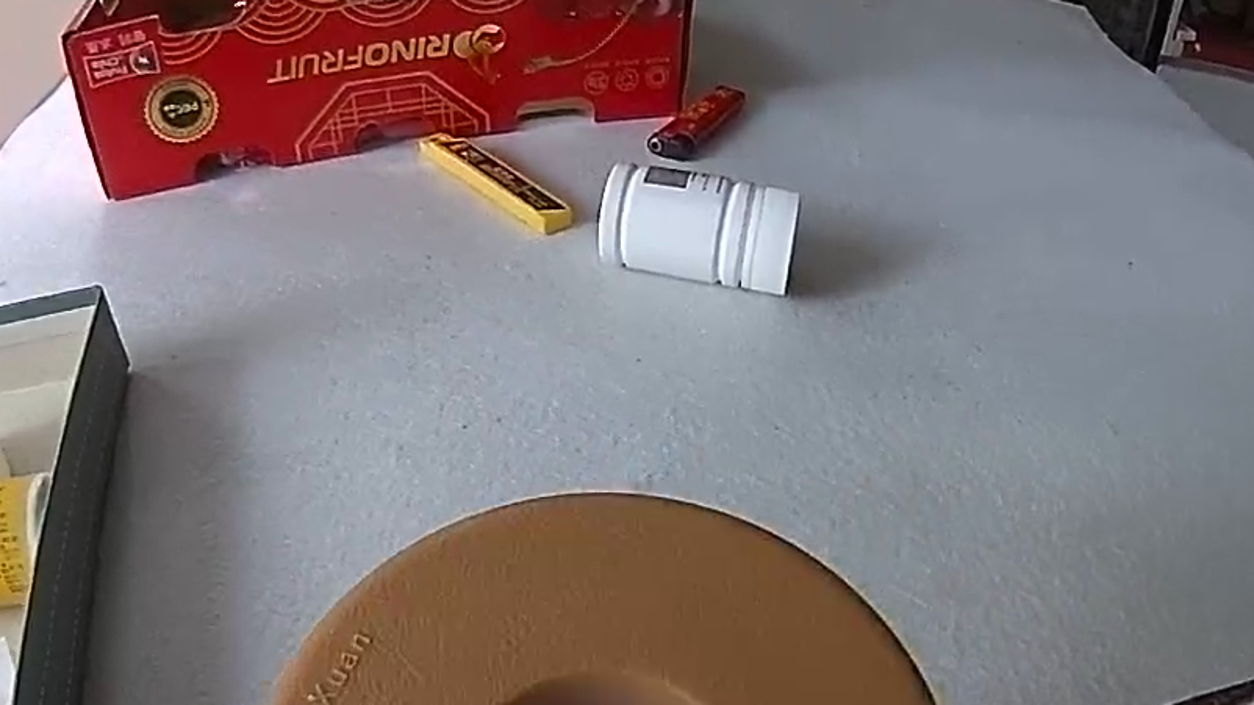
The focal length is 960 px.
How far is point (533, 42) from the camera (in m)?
0.406
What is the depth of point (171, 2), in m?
0.522
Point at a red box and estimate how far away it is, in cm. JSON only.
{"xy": [193, 64], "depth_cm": 36.8}
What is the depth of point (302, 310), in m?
0.337
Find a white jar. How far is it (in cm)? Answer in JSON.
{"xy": [669, 219], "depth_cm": 33.2}
